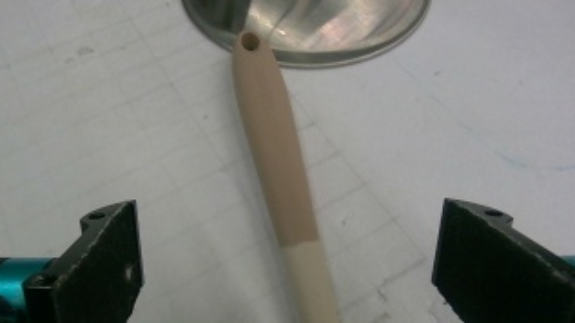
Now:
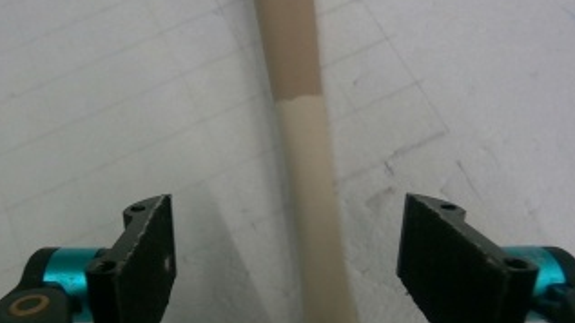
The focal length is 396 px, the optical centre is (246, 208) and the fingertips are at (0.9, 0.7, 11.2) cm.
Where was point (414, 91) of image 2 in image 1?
[393, 227]
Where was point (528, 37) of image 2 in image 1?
[475, 176]
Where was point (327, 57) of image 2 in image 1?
[318, 202]
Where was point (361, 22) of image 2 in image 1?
[342, 172]
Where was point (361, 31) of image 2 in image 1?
[343, 179]
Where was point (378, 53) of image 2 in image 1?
[359, 196]
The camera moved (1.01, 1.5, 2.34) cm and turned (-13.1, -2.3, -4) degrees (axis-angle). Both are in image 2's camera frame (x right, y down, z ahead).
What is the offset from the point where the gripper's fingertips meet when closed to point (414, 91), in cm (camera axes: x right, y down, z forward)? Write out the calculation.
Same point in image 1: (393, 227)
Lens distortion: small
Without the rotation = (393, 227) rotated by (13.1, 2.3, 4) degrees = (415, 146)
Disparity in y = 146 - 91 = 55 px
Pixels from centre = 146 - 208 = -62 px
Depth = (focal length * move down - pixels from centre * move ahead) / disparity = (396 * 1.5 - (-62) * 2.34) / 55 = (594 - (-145.08)) / 55 = 739.08 / 55 = 13.4 cm
Right of the camera = (x - centre x) * depth / focal length = (414 - 246) * 13.4 / 396 = 5.7 cm
Down from the camera = (y - centre y) * depth / focal length = (91 - 208) * 13.4 / 396 = -4.0 cm
From the fingertips = (right, down, depth) - fingertips = (5.7, -4.0, 13.4) - (0.9, 0.7, 11.2) = (4.8, -4.7, 2.2) cm
Between the fingers? no
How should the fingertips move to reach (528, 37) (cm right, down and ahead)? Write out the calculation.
Same point in image 1: (475, 176)
Lens distortion: small
Without the rotation = (475, 176) rotated by (13.1, 2.3, 4) degrees = (512, 98)
Disparity in y = 98 - 37 = 61 px
Pixels from centre = 98 - 208 = -110 px
Depth = (focal length * move down - pixels from centre * move ahead) / disparity = (396 * 1.5 - (-110) * 2.34) / 61 = (594 - (-257.4)) / 61 = 851.4 / 61 = 14.0 cm
Right of the camera = (x - centre x) * depth / focal length = (528 - 246) * 14.0 / 396 = 10.0 cm
Down from the camera = (y - centre y) * depth / focal length = (37 - 208) * 14.0 / 396 = -6.0 cm
From the fingertips = (right, down, depth) - fingertips = (10.0, -6.0, 14.0) - (0.9, 0.7, 11.2) = (9.1, -6.7, 2.8) cm
Between the fingers? no
